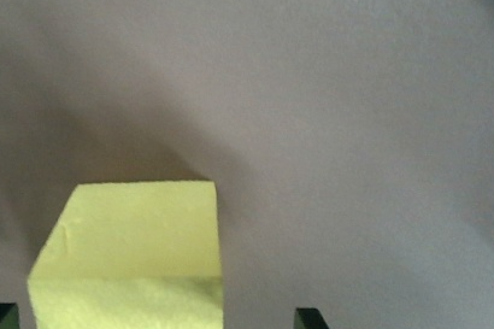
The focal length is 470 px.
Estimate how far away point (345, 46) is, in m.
0.170
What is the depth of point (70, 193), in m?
0.196
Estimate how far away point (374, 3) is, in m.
0.164
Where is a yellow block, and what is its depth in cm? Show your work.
Pixel: (125, 287)
Endpoints: (30, 298), (222, 296)
Size in the image = sqrt((222 - 30)^2 + (298 - 296)^2) = 192 px
True size ≈ 5.6 cm
Distance = focal length * true size / size in the image = 470 * 5.6 / 192 = 13.7 cm
